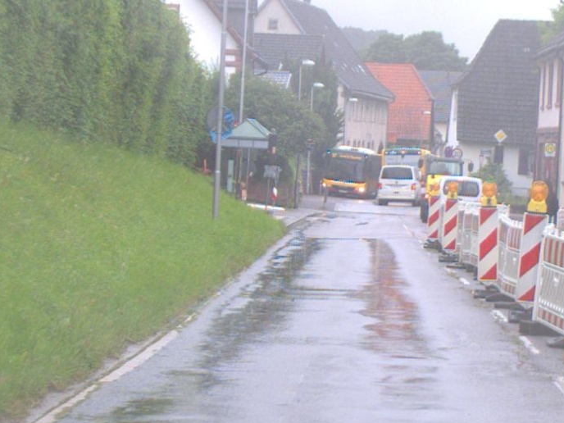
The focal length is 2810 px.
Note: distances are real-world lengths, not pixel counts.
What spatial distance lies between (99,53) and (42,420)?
37.4 metres

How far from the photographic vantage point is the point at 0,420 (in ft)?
54.2

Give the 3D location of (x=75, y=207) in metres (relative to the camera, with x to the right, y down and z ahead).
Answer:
(-2.41, -0.05, 32.61)

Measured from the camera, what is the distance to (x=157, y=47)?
65.2 metres

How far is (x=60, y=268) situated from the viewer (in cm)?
2672

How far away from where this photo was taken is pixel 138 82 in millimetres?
64201

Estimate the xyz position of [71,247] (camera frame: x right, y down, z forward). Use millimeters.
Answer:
(-2169, 370, 28930)

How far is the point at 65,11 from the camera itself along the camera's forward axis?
160ft

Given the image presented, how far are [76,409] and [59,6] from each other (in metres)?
28.7

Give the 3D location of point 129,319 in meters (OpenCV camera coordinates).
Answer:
(-1.35, 0.94, 24.68)

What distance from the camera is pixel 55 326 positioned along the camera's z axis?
21.7m

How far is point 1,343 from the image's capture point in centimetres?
1910

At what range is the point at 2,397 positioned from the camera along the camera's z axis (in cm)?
1675

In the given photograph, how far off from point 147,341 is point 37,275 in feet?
3.96

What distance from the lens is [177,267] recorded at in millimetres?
34754

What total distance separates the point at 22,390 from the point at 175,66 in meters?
54.4

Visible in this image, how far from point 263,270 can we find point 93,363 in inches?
992
